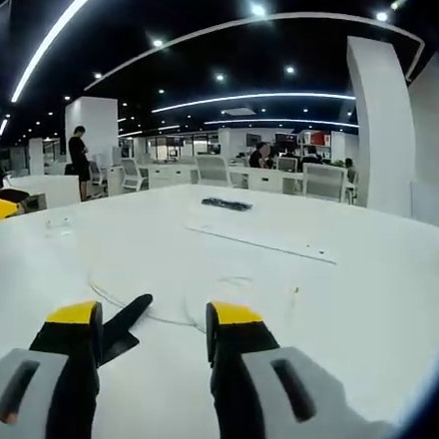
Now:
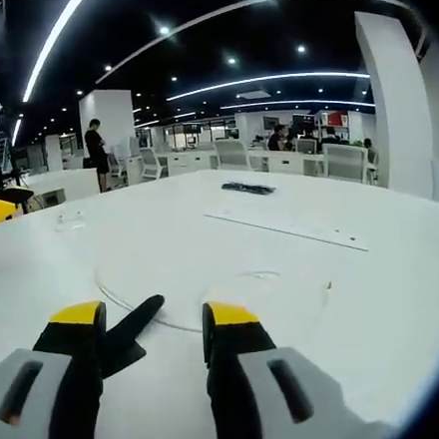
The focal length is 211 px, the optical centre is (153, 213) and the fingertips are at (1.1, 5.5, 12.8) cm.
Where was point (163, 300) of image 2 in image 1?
[151, 298]
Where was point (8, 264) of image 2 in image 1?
out of view
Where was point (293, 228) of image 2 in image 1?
[267, 242]
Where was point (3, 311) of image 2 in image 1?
out of view
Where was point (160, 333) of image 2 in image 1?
[149, 326]
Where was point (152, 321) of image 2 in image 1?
[141, 317]
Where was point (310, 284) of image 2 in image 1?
[280, 290]
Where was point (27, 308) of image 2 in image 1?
[18, 307]
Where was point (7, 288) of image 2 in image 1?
[0, 287]
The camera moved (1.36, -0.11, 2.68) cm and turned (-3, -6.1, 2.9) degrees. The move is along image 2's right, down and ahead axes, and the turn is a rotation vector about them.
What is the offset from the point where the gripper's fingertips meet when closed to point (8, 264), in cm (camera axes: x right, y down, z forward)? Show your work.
Match in image 1: out of view, so can't triangulate
Depth by eye ≈ 26.0 cm
Right of the camera ≈ -22.2 cm
Down from the camera ≈ 7.8 cm
Offset = (right, down, depth) - fingertips = (-22.2, 7.8, 26.0) - (1.1, 5.5, 12.8) = (-23.3, 2.3, 13.2) cm
Between the fingers? no
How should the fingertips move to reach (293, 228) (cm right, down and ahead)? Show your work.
Match in image 1: (267, 242)
Lens distortion: too large to triangulate
Depth by eye ≈ 27.0 cm
Right of the camera ≈ 21.4 cm
Down from the camera ≈ 2.3 cm
Offset = (right, down, depth) - fingertips = (21.4, 2.3, 27.0) - (1.1, 5.5, 12.8) = (20.3, -3.2, 14.2) cm
Between the fingers? no
